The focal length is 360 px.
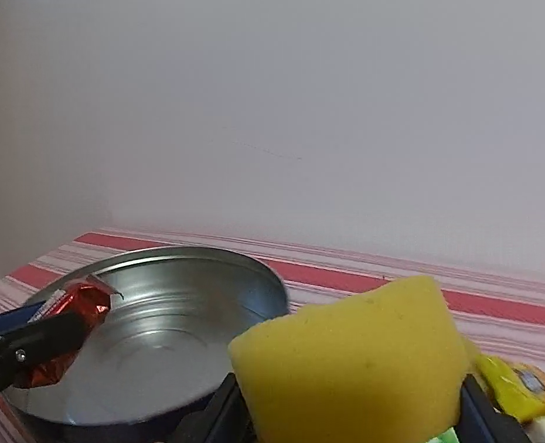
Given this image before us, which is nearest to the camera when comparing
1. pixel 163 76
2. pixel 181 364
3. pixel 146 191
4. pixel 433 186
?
pixel 181 364

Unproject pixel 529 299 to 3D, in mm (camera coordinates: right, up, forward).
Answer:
(334, -93, 375)

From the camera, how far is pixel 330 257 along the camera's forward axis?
21.20 inches

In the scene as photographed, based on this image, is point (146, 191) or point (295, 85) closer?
point (295, 85)

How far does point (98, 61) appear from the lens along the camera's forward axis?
0.682 metres

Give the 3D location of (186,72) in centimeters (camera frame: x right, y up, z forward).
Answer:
(-16.1, 26.8, 59.7)

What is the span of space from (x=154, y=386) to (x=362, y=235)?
0.382 m

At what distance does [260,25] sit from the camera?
1.698 feet

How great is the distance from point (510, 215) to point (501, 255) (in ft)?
0.212

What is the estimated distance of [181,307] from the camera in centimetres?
37.7

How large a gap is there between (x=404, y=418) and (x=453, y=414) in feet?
0.058

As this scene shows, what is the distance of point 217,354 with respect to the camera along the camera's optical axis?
0.319 m

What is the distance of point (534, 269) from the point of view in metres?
0.439

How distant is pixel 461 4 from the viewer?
38.6 cm

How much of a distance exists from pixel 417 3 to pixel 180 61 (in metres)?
0.403

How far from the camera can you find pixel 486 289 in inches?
16.10

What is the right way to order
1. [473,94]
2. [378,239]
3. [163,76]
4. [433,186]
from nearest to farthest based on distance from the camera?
[473,94] → [433,186] → [378,239] → [163,76]

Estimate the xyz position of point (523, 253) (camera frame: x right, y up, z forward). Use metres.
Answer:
(0.371, -0.036, 0.443)

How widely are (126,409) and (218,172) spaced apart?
43.9 centimetres

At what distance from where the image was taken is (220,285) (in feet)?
1.225

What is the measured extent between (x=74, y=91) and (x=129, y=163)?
275 millimetres

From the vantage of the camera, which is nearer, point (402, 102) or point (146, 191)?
point (402, 102)

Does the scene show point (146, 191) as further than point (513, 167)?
Yes
